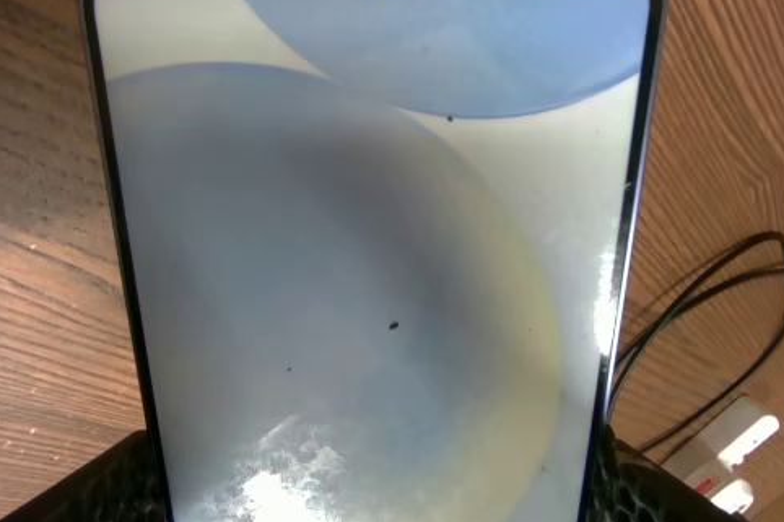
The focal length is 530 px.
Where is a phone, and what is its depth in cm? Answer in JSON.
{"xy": [373, 135], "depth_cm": 7.0}
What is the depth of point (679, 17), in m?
0.21
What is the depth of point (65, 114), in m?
0.15
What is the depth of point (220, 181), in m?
0.07
